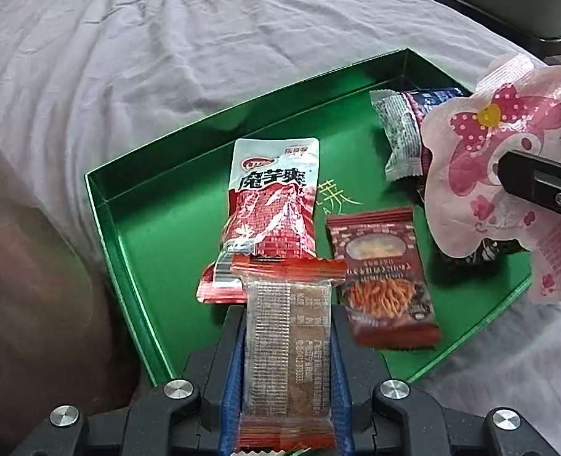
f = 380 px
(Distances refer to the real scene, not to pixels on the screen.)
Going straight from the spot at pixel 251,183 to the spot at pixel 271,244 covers 6.0 cm.
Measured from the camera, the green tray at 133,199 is 26.3 cm away.
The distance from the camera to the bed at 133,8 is 47.0 cm.
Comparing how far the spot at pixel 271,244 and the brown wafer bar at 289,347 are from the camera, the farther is the spot at pixel 271,244.
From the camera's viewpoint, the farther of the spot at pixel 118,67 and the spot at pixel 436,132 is the spot at pixel 118,67.
